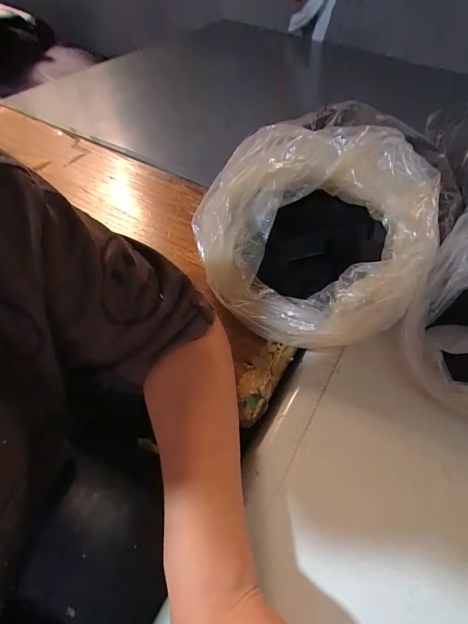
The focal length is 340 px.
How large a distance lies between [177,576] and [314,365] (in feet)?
0.797

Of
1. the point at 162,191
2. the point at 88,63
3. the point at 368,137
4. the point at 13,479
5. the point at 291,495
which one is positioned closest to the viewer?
the point at 13,479

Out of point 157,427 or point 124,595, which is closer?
point 157,427

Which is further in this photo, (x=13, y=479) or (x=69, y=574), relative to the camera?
(x=69, y=574)

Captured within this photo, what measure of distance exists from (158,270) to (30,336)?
0.111 m

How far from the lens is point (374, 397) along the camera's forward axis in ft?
1.222

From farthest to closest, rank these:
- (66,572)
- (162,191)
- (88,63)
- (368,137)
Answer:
(88,63) → (162,191) → (368,137) → (66,572)

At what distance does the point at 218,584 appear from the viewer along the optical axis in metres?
0.228

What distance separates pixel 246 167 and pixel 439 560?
0.441 metres

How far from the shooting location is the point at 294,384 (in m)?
0.382

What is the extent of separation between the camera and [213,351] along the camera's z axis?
31.7 centimetres

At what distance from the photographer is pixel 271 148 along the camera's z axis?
0.416 meters

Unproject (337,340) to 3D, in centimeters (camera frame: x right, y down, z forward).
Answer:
(11.4, 3.1, 37.8)

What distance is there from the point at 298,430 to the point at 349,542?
0.100m

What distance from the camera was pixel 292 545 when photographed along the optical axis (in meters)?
0.290

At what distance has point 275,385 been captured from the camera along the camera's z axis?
376 mm

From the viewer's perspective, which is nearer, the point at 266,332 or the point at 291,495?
the point at 291,495

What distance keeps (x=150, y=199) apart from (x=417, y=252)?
1.377ft

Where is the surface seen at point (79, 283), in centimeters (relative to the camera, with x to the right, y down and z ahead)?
(-10.3, -1.9, 22.8)

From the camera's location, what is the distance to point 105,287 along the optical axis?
24.8 centimetres

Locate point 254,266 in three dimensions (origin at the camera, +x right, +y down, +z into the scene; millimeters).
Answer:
(25, -56, 414)

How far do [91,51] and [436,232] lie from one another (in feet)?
5.236

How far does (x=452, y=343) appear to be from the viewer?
417 mm
